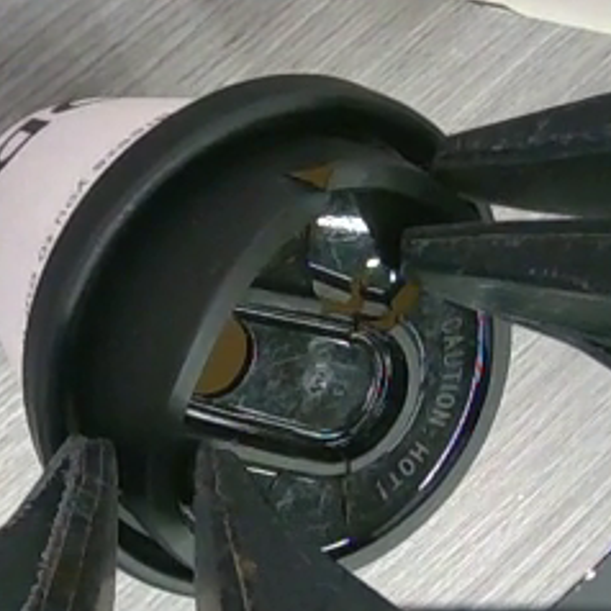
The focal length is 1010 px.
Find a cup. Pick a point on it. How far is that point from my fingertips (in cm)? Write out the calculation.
Where the fingertips would meet: pixel (151, 460), depth ≈ 14.9 cm
Cup: pixel (186, 260), depth ≈ 14.0 cm
Ahead = object depth - fingertip depth = 14.0 - 14.9 = -0.9 cm
Right of the fingertips ≈ 0.5 cm
Down from the fingertips ≈ -2.9 cm
Straight-line distance = √(ahead² + right² + down²) = √((-0.9)² + 0.5² + (-2.9)²) = 3.1 cm
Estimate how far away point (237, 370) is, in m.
0.15
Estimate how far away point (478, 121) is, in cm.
30.6
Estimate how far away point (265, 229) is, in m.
0.14
